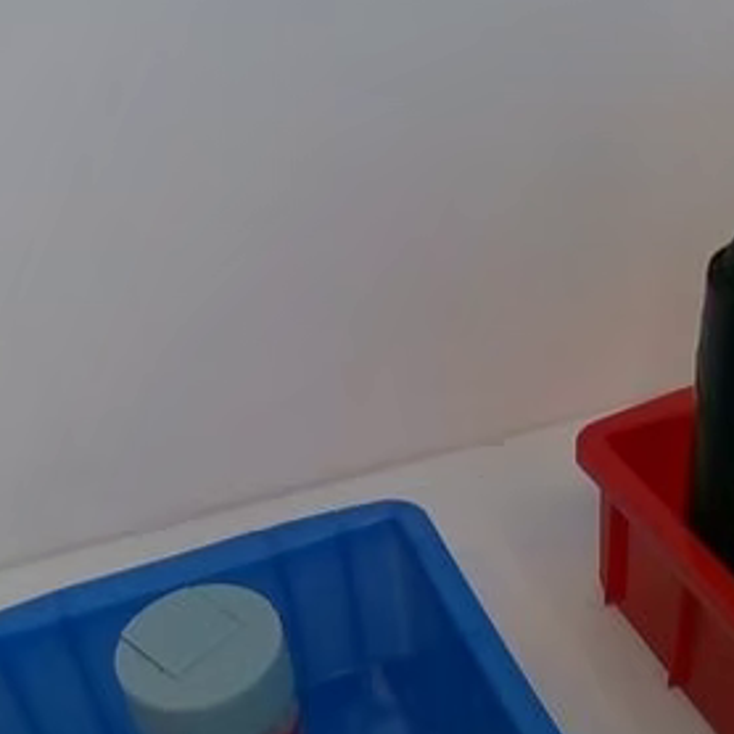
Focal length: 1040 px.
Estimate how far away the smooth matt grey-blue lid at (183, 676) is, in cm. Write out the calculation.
Real size ≈ 4.5 cm
Edges: (128, 698), (283, 639)
Size in the image = sqrt((283 - 128)^2 + (698 - 639)^2) = 166 px
Depth = focal length * real size / size in the image = 1040 * 4.5 / 166 = 28.2 cm
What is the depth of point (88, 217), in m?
0.39
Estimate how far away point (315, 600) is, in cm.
36.5
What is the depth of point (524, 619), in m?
0.41
